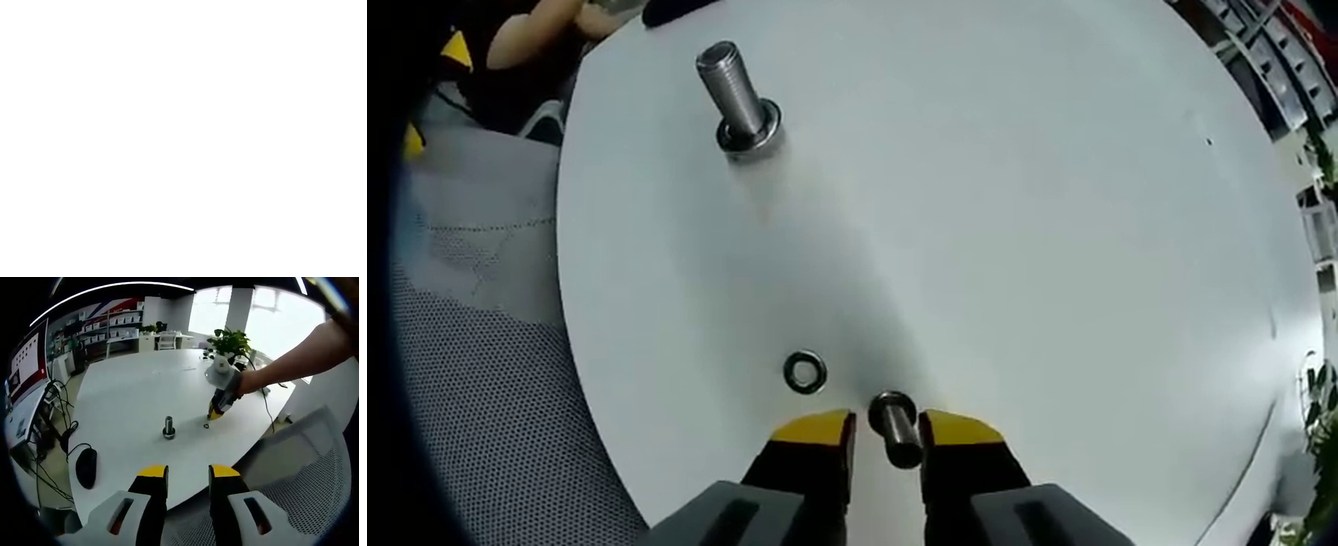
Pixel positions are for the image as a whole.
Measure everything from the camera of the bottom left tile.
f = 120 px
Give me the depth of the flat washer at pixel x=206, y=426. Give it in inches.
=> The flat washer at pixel x=206, y=426 sits about 14.9 in away.
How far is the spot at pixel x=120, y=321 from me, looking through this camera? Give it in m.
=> Somewhere near 3.453 m.
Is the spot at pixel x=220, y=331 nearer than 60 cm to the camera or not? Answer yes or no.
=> no
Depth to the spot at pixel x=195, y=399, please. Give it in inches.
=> About 19.2 in.
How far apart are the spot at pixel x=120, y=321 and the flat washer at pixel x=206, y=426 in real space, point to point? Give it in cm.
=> 589.8 cm or so.
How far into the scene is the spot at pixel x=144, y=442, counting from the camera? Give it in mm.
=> About 305 mm from the camera.
